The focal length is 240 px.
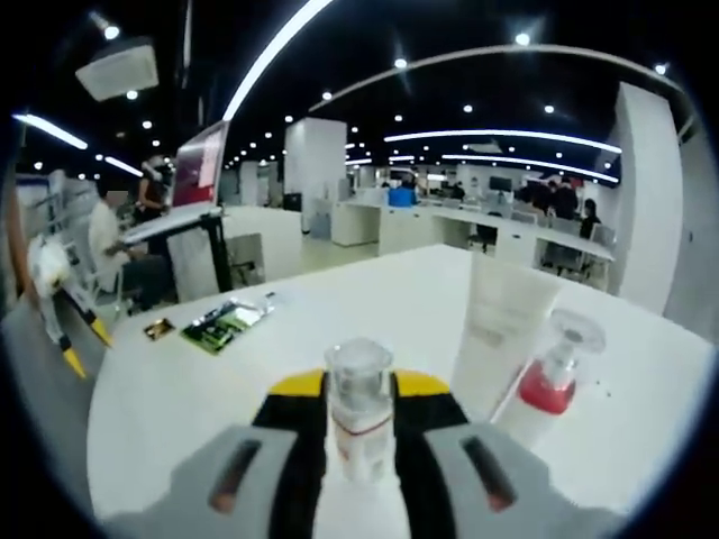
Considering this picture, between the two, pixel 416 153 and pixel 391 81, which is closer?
pixel 391 81

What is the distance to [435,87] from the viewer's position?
9.031 feet

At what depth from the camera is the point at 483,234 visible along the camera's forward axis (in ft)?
9.185

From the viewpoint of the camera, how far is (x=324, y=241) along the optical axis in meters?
4.191

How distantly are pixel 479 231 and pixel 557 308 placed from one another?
320.8 cm

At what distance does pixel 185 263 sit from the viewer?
1.364 metres

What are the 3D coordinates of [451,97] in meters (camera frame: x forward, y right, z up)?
(2.964, 1.530, 2.866)

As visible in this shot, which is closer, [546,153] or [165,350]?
[165,350]

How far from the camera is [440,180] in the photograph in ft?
16.789

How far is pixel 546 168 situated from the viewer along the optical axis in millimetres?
4069

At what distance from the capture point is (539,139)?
3.606m

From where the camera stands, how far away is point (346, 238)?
12.418 feet

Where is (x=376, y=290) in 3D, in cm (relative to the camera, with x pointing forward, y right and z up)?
(52.7, 3.8, -5.1)

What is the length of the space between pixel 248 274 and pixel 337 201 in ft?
7.209

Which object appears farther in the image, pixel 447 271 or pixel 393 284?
pixel 447 271

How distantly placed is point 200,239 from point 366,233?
2836 mm

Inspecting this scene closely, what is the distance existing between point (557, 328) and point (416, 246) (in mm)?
2687

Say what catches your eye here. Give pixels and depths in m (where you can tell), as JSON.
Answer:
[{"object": "pink pump bottle", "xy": [553, 382]}, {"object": "tall white tube", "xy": [502, 326], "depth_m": 0.115}, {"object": "small clear-capped bottle", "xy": [360, 421]}]
